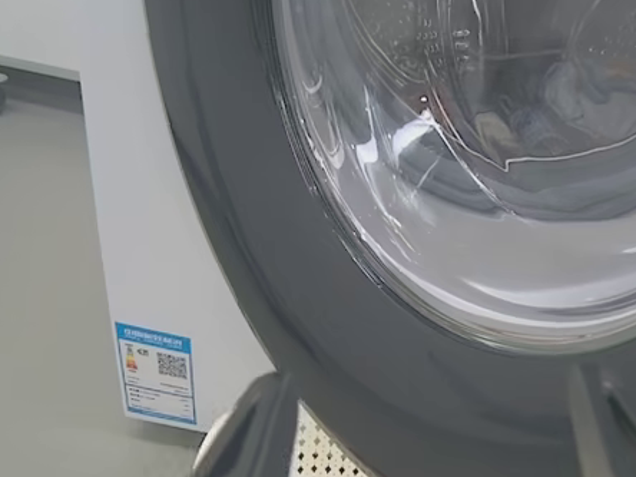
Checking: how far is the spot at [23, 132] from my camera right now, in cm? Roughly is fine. In this image, the depth of the spot at [23, 132] is roughly 112 cm.
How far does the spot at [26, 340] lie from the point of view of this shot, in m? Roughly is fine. The spot at [26, 340] lies at roughly 0.76 m from the camera.
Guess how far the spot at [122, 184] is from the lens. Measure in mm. From the viewpoint of this photo, the spot at [122, 184] is 528 mm away.
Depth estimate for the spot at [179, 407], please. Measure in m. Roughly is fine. Seen from the camera, the spot at [179, 407] lies at a depth of 0.63 m.
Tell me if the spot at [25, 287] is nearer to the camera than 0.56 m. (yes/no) no
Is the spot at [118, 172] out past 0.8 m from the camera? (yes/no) no
